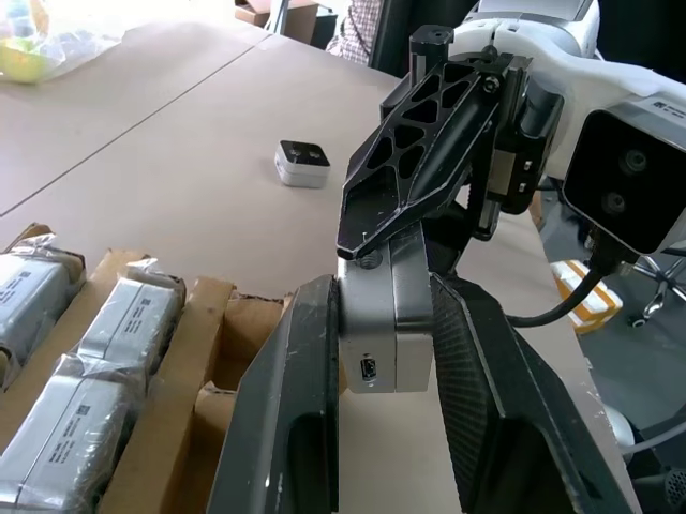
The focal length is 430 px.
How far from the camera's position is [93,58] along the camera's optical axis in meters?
0.408

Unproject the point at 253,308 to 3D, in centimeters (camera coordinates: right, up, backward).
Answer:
(-4.1, -2.2, -19.0)

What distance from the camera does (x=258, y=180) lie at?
34.8cm

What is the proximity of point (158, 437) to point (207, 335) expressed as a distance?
47mm

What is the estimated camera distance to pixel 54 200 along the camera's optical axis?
10.41 inches

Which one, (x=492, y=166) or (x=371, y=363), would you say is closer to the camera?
(x=371, y=363)

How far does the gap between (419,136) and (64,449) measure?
0.443ft

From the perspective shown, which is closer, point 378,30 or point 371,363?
point 371,363

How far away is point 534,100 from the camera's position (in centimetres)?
13.9

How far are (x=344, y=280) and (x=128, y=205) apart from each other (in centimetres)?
23.7

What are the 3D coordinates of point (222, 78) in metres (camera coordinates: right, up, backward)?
(-0.139, 0.206, -0.477)

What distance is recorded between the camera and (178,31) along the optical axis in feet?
1.788

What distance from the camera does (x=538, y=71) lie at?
144mm

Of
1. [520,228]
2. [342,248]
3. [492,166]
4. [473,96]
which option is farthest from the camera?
[520,228]

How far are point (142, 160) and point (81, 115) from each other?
78 millimetres

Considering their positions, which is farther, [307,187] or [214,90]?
[214,90]

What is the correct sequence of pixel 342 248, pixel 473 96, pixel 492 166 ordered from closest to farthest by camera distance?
pixel 342 248 → pixel 473 96 → pixel 492 166

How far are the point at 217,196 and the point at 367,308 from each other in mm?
251

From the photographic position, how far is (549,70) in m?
0.141

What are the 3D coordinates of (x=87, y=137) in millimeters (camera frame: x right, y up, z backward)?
(-199, 95, -323)

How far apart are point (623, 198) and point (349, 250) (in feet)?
0.329

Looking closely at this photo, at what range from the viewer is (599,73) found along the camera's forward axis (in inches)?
5.28

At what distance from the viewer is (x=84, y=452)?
0.122 m
